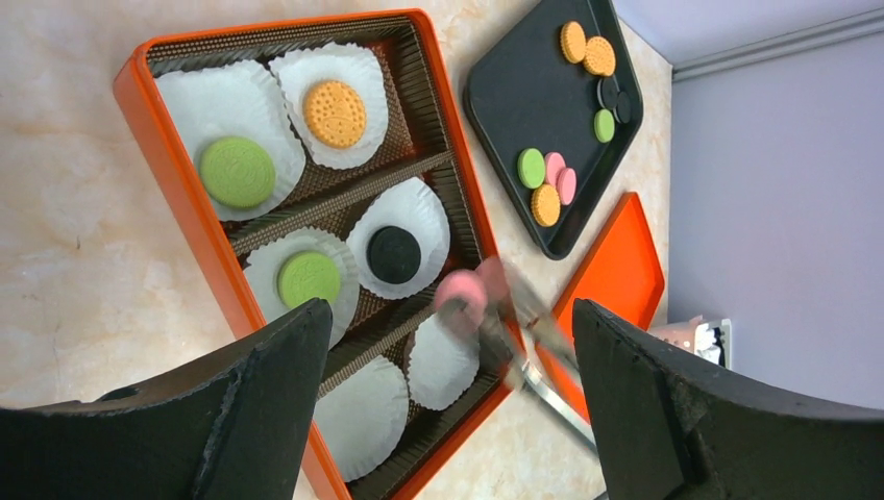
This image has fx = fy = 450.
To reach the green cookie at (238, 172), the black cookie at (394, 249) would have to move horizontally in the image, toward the left.
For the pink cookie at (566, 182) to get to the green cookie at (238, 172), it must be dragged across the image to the left.
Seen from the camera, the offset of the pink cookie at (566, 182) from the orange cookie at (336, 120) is 0.223 metres to the right, 0.011 metres down and 0.223 metres forward.
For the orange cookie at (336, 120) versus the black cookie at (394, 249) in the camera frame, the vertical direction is up.
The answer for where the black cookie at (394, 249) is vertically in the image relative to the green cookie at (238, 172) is down.
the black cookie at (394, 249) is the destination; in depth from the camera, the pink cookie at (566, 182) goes closer
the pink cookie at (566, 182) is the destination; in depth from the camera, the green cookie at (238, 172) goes farther
